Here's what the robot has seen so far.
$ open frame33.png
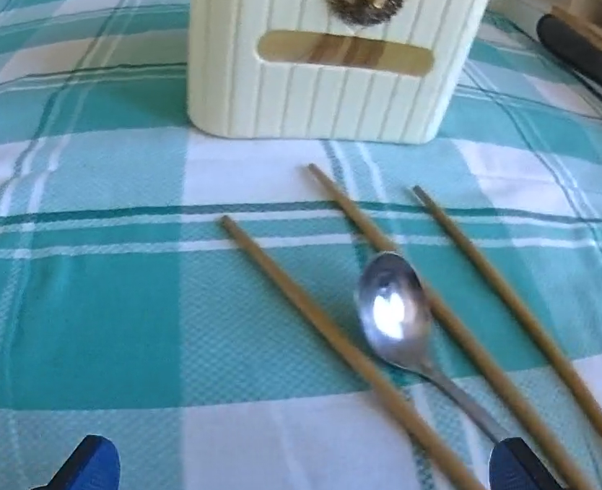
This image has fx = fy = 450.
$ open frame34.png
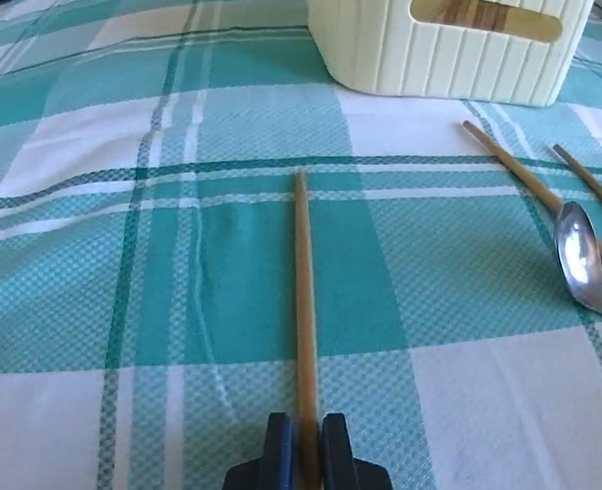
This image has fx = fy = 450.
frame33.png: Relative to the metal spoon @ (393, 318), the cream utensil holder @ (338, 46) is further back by 2.2 inches.
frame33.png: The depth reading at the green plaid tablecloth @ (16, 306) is 6.0 inches.
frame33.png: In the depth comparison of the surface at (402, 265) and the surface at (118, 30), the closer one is the surface at (402, 265).
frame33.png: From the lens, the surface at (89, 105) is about 10.3 inches away.
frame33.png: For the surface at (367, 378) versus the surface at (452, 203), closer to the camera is the surface at (367, 378).
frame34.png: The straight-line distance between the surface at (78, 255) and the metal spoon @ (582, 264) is 7.9 inches.
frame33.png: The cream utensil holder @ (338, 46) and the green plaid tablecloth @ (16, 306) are 7.6 inches apart.
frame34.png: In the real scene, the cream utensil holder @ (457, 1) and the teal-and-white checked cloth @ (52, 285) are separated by 9.2 inches, point to point.
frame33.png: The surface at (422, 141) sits 10.9 inches from the camera.
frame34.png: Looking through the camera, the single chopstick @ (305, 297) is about 6.0 inches away.
